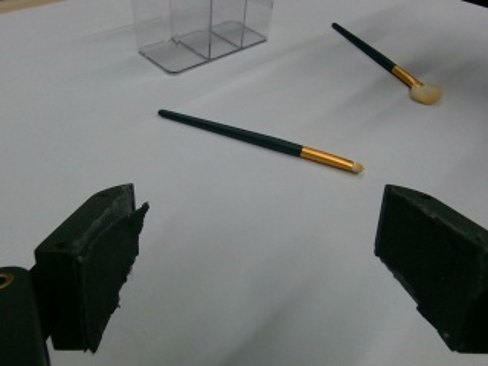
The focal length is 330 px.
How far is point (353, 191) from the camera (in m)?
0.217
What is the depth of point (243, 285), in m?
0.168
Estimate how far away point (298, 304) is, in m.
0.164
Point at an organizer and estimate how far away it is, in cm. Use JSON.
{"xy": [189, 31], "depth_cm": 27.6}
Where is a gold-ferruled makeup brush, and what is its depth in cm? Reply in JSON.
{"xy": [424, 93], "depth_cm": 29.0}
